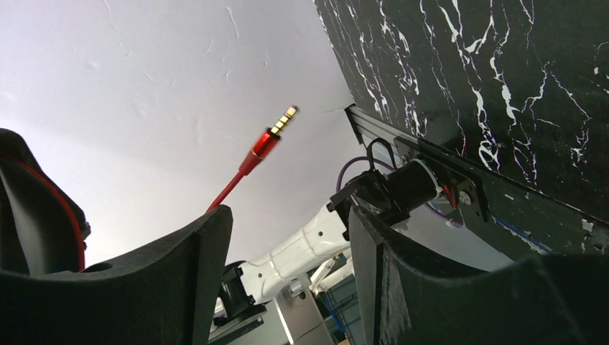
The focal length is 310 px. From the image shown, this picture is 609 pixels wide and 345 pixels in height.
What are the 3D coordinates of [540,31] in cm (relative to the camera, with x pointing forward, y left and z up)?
(19.0, -14.5, 8.9)

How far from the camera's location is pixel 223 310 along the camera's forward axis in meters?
0.484

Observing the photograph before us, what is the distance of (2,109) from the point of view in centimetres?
56.3

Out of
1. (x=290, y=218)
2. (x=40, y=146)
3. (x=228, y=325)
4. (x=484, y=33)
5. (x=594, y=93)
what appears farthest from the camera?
(x=290, y=218)

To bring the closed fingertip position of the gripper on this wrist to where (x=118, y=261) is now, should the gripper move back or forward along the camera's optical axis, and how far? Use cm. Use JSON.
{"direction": "back", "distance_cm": 6.9}

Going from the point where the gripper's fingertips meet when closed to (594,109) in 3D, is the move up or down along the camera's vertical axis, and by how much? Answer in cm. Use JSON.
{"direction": "up", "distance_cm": 5.7}

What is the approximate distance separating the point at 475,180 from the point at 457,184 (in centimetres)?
4.2

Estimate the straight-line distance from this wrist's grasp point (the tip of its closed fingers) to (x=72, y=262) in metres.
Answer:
0.117

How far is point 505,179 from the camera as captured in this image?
11.99 inches

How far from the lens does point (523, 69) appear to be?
0.705ft

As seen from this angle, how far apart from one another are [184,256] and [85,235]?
172 millimetres

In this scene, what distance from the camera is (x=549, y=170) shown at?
0.240m

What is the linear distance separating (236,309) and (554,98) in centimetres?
45.9

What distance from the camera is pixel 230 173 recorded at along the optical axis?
2.322ft

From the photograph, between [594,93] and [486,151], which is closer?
[594,93]

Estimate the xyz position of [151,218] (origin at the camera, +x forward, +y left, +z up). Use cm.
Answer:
(70.4, 34.8, -9.8)

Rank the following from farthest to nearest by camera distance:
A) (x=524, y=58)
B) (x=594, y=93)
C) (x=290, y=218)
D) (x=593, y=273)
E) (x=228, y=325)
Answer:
1. (x=290, y=218)
2. (x=228, y=325)
3. (x=524, y=58)
4. (x=594, y=93)
5. (x=593, y=273)

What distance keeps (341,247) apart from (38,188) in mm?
338

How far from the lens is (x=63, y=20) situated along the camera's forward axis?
536 mm

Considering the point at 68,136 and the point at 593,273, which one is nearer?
the point at 593,273

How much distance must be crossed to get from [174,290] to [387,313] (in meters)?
0.055

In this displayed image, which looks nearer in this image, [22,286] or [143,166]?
[22,286]

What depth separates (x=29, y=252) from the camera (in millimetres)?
155

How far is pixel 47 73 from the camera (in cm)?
55.8

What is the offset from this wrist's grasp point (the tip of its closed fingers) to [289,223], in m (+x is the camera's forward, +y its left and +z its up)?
(0.642, 0.033, -0.103)

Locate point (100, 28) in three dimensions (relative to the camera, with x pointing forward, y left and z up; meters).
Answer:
(0.552, 0.367, 0.264)

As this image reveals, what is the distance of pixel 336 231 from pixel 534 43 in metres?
0.295
